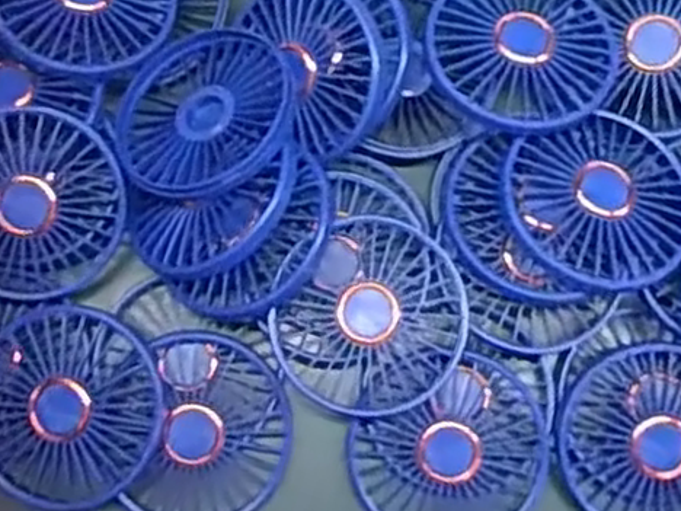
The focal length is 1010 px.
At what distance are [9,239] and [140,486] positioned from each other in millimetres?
127

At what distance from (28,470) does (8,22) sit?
0.669 ft

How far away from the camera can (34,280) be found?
1.513 feet

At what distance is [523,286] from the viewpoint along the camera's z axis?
455 mm

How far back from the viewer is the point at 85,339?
459 millimetres

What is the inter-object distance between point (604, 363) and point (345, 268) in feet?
0.410

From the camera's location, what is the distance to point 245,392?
468 mm

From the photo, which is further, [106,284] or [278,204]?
[106,284]

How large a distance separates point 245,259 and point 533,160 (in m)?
0.139

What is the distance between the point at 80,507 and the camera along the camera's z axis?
1.482 ft

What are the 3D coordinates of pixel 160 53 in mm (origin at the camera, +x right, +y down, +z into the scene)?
(-86, -97, 478)

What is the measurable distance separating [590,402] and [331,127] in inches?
6.79

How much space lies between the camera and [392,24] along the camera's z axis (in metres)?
0.457

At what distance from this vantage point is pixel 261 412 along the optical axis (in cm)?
46.9

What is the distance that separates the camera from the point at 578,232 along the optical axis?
0.454 meters

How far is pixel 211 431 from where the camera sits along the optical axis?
1.495ft

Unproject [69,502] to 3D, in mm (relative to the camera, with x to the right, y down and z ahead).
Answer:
(-121, 110, 453)

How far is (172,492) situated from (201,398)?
44 millimetres

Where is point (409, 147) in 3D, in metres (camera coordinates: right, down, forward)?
(0.033, -0.052, 0.484)
